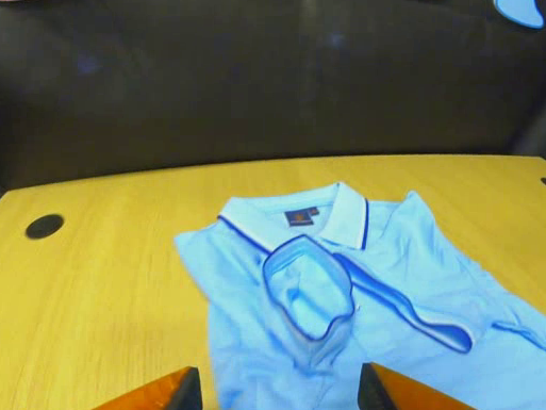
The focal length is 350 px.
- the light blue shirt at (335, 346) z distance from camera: 0.206 m
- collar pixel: (298, 218)
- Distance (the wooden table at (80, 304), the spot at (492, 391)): 0.313 m
